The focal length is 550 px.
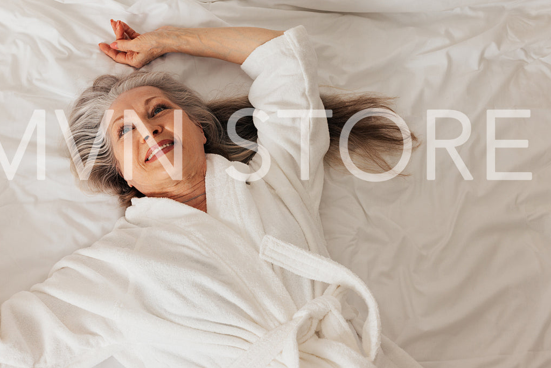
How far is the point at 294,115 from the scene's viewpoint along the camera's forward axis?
1.25 meters

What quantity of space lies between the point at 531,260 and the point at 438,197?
0.23m

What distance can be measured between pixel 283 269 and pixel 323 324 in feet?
0.42

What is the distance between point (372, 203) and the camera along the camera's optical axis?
1302mm

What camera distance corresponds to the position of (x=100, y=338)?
107cm

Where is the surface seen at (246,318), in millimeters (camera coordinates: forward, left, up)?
(1058, 55, -252)

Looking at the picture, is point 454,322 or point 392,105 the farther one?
point 392,105

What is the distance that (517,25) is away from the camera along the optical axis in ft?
4.92

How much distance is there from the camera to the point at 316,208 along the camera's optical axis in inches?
49.2

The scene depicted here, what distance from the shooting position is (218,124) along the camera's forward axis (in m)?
1.37

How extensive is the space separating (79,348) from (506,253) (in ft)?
2.99

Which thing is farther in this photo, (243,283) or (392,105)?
(392,105)

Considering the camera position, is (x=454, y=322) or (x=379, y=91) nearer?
(x=454, y=322)

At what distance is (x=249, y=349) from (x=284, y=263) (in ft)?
0.57

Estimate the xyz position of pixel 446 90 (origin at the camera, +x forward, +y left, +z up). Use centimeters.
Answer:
(144, -43, 24)

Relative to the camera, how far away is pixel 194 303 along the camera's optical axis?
1063mm

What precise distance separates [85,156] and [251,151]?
40 cm

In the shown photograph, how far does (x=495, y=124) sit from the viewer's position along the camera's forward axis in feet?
4.58

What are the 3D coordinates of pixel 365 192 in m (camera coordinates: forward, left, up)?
(1.32, -0.21, -0.02)

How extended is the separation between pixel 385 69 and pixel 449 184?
1.15ft

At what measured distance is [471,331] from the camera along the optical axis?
1.18m
